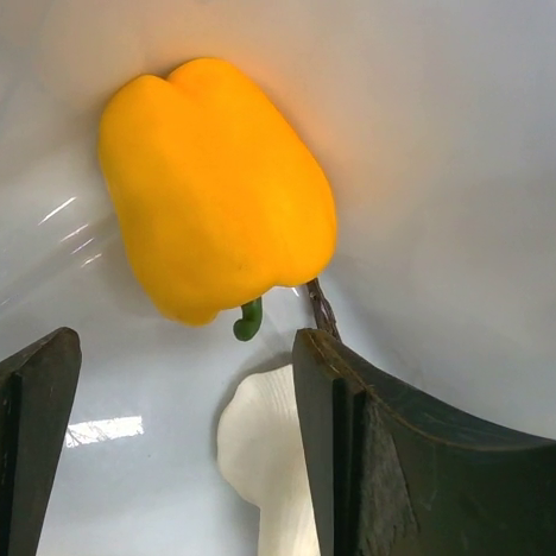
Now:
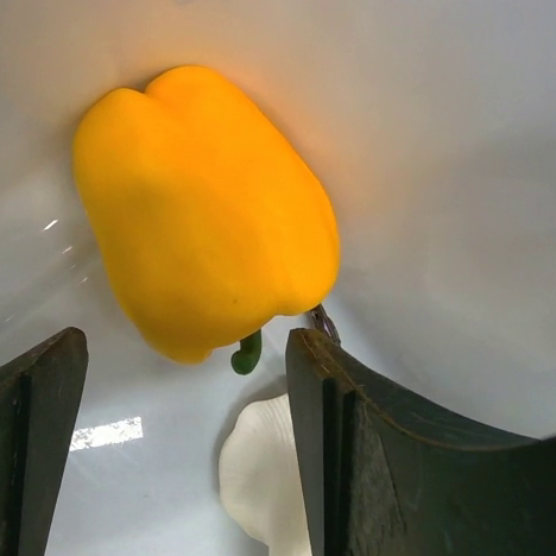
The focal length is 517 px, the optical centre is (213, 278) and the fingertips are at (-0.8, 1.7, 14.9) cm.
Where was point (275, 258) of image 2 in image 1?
[276, 234]
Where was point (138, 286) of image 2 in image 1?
[152, 255]
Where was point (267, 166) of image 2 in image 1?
[273, 152]
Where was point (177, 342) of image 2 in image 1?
[185, 304]
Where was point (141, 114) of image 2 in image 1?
[164, 99]
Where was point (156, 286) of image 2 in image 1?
[168, 256]
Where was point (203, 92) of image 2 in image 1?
[220, 82]
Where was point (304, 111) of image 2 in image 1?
[309, 103]
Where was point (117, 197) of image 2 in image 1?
[136, 175]
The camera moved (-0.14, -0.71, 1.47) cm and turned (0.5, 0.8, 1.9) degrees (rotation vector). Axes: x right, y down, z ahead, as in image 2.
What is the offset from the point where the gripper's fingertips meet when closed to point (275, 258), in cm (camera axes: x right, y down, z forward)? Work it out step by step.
Match in image 1: (276, 234)
Lens distortion: small
Without the rotation = (276, 234) rotated by (-0.5, -0.8, -1.9) degrees = (267, 237)
Disparity in y = 237 - 258 = -21 px
Pixels from centre = 237 - 278 = -41 px
Depth = (focal length · move down - pixels from centre · move ahead) / disparity = (517 · (-0.71) - (-41) · 1.47) / (-21) = (-367.07 - (-60.27)) / (-21) = -306.8 / (-21) = 14.6 cm
Right of the camera = (x - centre x) · depth / focal length = (275 - 213) · 14.6 / 517 = 1.8 cm
Down from the camera = (y - centre y) · depth / focal length = (258 - 278) · 14.6 / 517 = -0.6 cm
Offset = (right, down, depth) - fingertips = (1.8, -0.6, 14.6) - (-0.8, 1.7, 14.9) = (2.6, -2.3, -0.3) cm
Would closing now pinch that exact spot? no
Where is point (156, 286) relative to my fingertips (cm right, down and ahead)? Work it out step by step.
Match in image 1: (168, 256)
Lens distortion: small
Without the rotation = (168, 256) rotated by (-0.5, -0.8, -1.9) degrees = (160, 262)
Disparity in y = 262 - 286 = -24 px
Pixels from centre = 262 - 278 = -16 px
Depth = (focal length · move down - pixels from centre · move ahead) / disparity = (517 · (-0.71) - (-16) · 1.47) / (-24) = (-367.07 - (-23.52)) / (-24) = -343.55 / (-24) = 14.3 cm
Right of the camera = (x - centre x) · depth / focal length = (156 - 213) · 14.3 / 517 = -1.6 cm
Down from the camera = (y - centre y) · depth / focal length = (286 - 278) · 14.3 / 517 = 0.2 cm
Offset = (right, down, depth) - fingertips = (-1.6, 0.2, 14.3) - (-0.8, 1.7, 14.9) = (-0.8, -1.5, -0.6) cm
Would closing now pinch that exact spot? maybe
